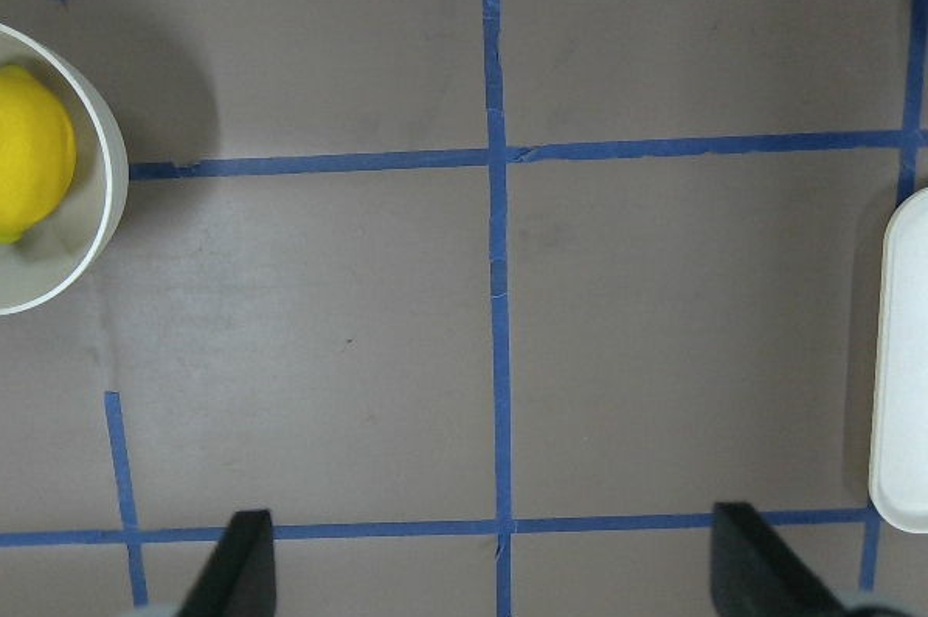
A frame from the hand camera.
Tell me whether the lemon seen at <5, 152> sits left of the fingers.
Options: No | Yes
Yes

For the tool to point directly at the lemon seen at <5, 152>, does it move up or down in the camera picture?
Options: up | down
up

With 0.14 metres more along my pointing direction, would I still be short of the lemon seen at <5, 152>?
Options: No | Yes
Yes

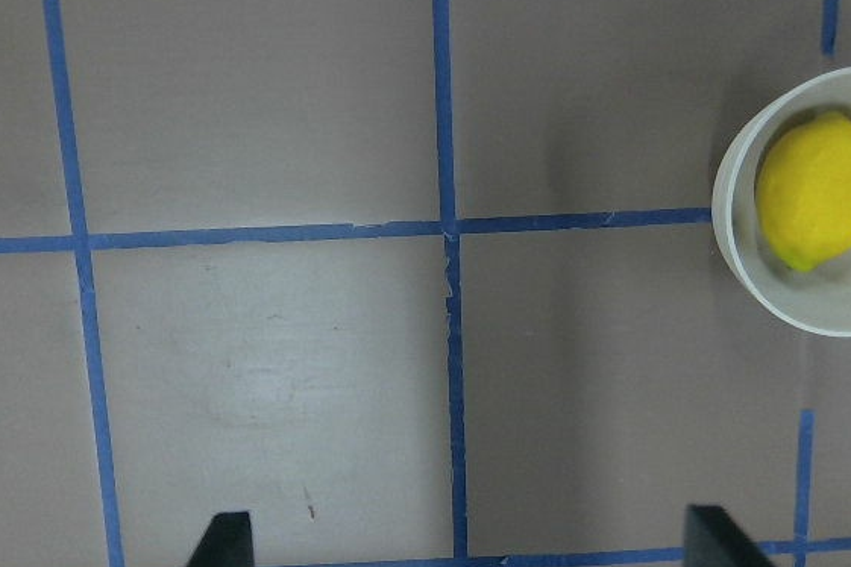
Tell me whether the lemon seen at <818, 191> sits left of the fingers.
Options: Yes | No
No

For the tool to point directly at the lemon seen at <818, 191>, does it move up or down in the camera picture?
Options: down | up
up

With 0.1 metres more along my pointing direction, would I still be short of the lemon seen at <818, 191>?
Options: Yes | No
Yes

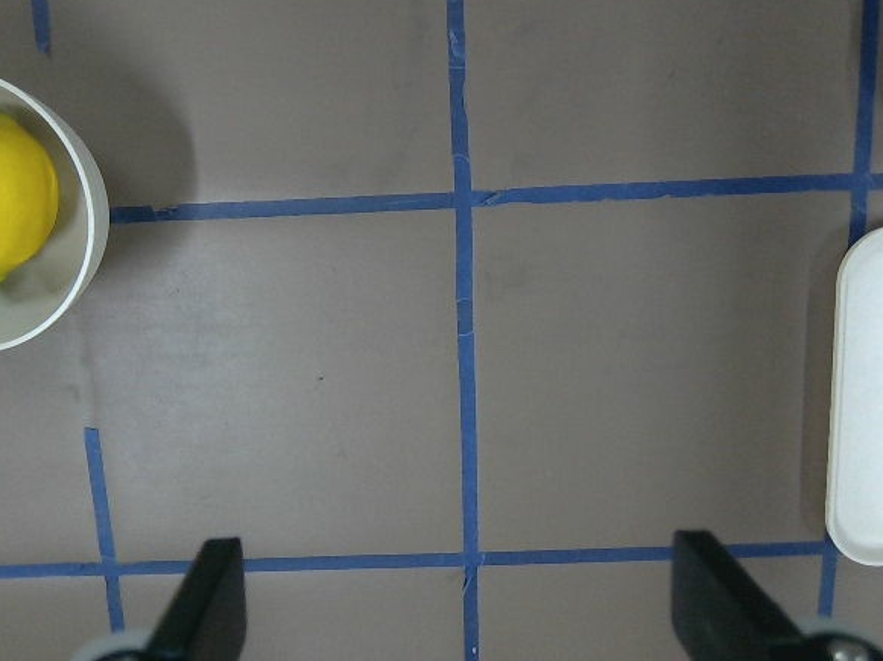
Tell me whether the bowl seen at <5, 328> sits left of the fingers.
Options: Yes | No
Yes

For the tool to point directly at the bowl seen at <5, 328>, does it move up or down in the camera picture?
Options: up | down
up

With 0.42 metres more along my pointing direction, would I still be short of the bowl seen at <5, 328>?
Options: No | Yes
No

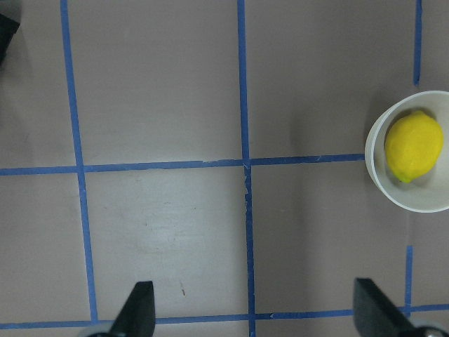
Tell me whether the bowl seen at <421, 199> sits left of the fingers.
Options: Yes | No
No

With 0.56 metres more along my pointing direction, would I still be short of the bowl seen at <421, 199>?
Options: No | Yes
No

